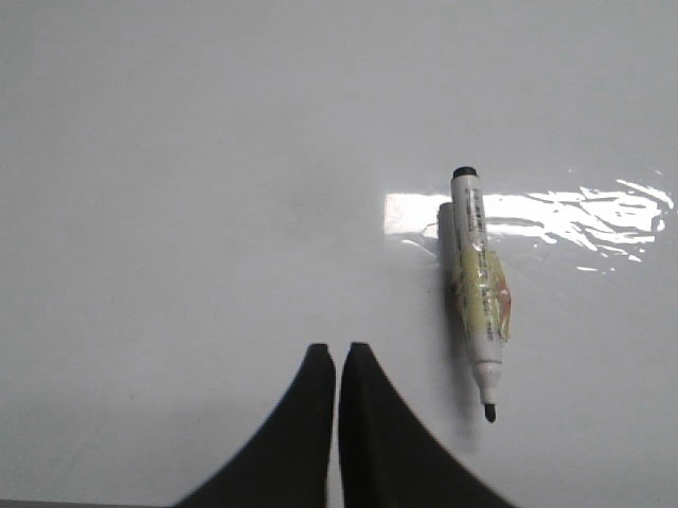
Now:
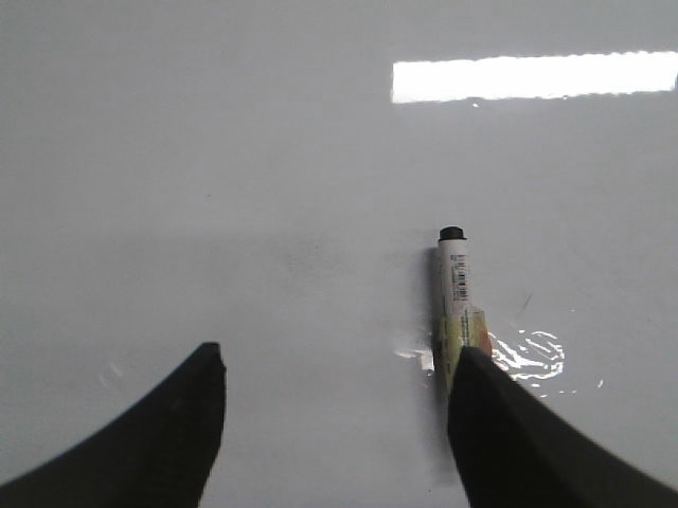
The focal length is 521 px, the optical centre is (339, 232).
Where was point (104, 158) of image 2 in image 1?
[117, 103]
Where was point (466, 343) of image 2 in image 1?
[483, 273]
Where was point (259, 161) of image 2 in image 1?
[270, 113]
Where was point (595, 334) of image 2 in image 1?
[621, 289]
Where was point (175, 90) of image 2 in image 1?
[195, 52]
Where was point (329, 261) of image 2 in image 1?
[337, 206]
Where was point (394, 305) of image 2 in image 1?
[404, 251]
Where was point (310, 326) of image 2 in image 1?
[313, 268]
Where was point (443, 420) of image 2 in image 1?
[459, 375]
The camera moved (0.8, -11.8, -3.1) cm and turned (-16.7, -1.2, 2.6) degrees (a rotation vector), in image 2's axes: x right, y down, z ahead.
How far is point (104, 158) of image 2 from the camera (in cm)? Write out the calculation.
In image 1: (117, 103)
Lens distortion: small
Without the rotation = (117, 103) rotated by (16.7, 1.2, -2.6) degrees = (93, -62)
Disparity in y = -62 − 158 = -220 px
Pixels from centre = -62 − 232 = -294 px
Depth = (focal length × move down − pixels from centre × move ahead) / disparity = (521 × (-11.8) − (-294) × (-3.1)) / (-220) = (-6147.8 − 911.4) / (-220) = -7059.2 / (-220) = 32.1 cm
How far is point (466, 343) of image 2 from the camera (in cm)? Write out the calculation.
In image 1: (483, 273)
Lens distortion: small
Without the rotation = (483, 273) rotated by (16.7, 1.2, -2.6) degrees = (496, 112)
Disparity in y = 112 − 343 = -231 px
Pixels from centre = 112 − 232 = -120 px
Depth = (focal length × move down − pixels from centre × move ahead) / disparity = (521 × (-11.8) − (-120) × (-3.1)) / (-231) = (-6147.8 − 372) / (-231) = -6519.8 / (-231) = 28.2 cm
